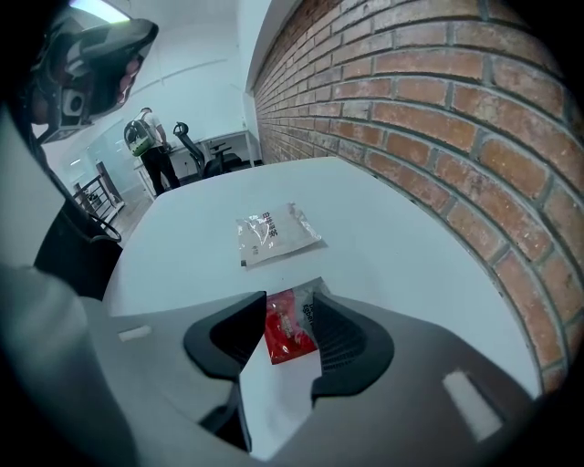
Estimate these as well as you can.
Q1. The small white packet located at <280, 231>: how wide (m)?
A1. 0.093

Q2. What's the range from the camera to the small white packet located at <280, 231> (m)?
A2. 0.174

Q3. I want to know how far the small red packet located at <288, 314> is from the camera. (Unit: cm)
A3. 11.1

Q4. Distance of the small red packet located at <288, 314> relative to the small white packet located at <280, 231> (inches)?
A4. 3.8

